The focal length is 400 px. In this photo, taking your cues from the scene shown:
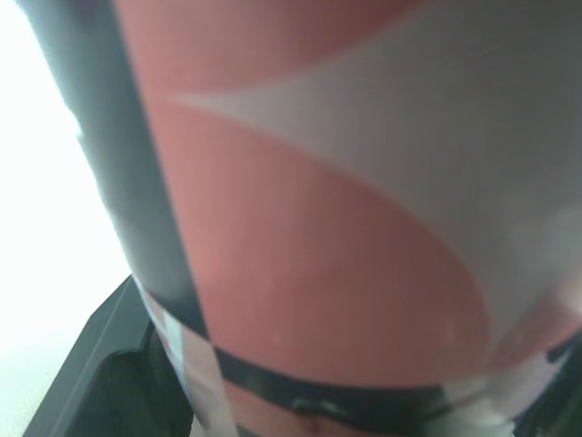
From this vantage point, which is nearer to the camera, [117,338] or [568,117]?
[568,117]

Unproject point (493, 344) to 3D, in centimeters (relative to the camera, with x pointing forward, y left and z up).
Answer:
(5.4, -2.8, -1.7)

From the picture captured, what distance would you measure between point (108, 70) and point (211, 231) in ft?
0.068

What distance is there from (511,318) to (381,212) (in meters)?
0.025

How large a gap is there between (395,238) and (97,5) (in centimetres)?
3.9

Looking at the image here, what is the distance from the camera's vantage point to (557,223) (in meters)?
0.045

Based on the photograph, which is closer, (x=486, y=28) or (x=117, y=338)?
(x=486, y=28)

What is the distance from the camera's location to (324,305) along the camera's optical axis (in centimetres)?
4.9

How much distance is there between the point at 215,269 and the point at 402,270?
23 mm

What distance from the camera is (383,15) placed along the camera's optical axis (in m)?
0.035

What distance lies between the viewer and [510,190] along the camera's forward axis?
0.136 ft

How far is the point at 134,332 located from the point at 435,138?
0.170 ft

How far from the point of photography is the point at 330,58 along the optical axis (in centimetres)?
3.7

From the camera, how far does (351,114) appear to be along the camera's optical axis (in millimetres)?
39

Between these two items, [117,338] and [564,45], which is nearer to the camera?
[564,45]

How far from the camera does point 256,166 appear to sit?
43 millimetres

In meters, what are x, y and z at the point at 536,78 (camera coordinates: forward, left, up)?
(0.037, -0.023, 0.013)

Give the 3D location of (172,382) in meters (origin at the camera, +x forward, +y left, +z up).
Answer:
(0.067, 0.020, -0.027)

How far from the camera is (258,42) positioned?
38mm

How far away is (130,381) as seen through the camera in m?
0.063
